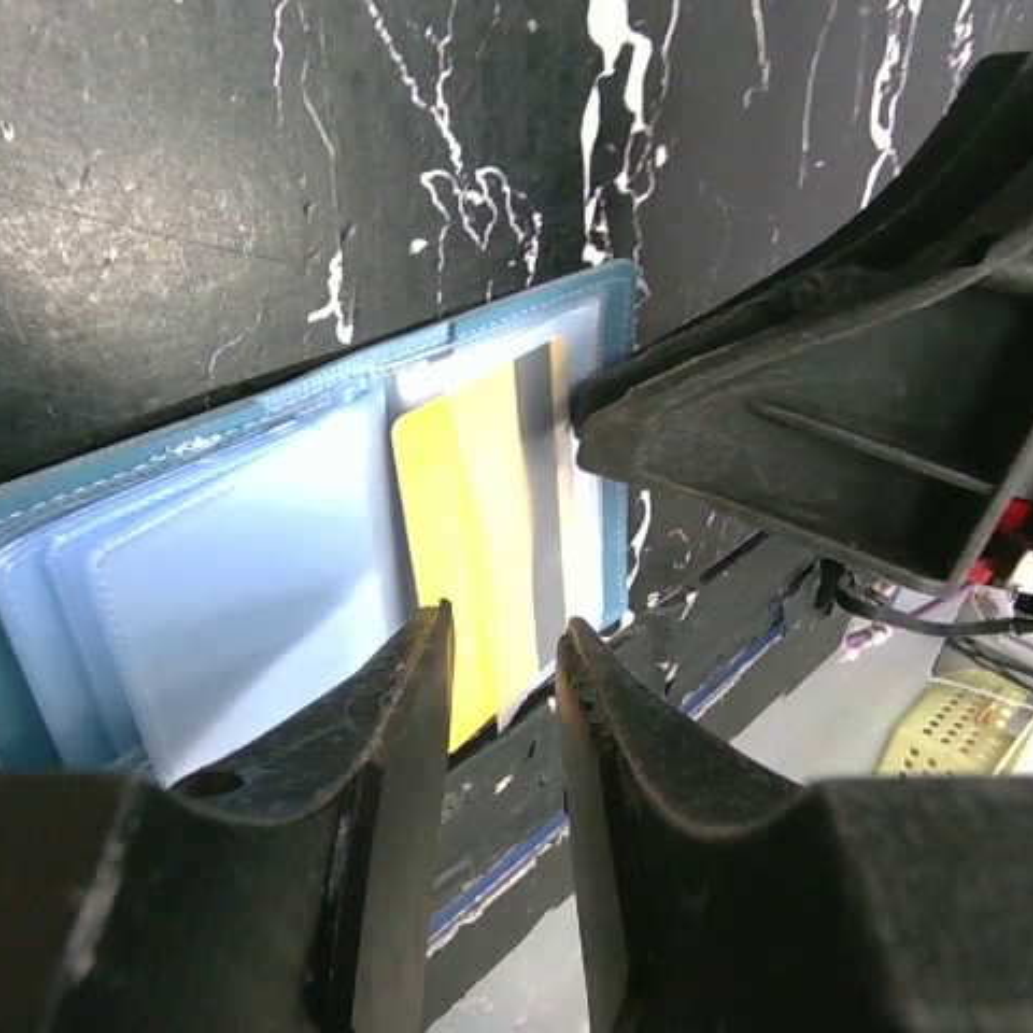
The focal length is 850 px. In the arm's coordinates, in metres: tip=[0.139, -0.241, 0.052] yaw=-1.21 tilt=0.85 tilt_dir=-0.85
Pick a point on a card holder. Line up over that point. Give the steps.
Card holder: at (46, 586)
Going straight down, the gripper lands at: (393, 559)
Gap right in the picture ≈ -0.059 m
Gap up in the picture ≈ 0.028 m, after correcting for the viewing angle (in raw pixels, the point is below the landing spot)
Picture right, in the arm's axes = (cos(yaw), sin(yaw)) = (cos(-1.21), sin(-1.21)) = (0.353, -0.936)
Picture up, in the arm's axes = (-sin(yaw), cos(yaw)) = (0.936, 0.353)
Move = gap right × picture right + gap up × picture up = -0.059 × (0.353, -0.936) + 0.028 × (0.936, 0.353) = (0.005, 0.065) m
Target = tip + move = (0.139, -0.241) + (0.005, 0.065) = (0.144, -0.176) m
Length of the move = √(0.005² + 0.065²) = 0.065 m
Lined up before moving (within 0.02 m)? 0.065 ≥ 0.02, so no
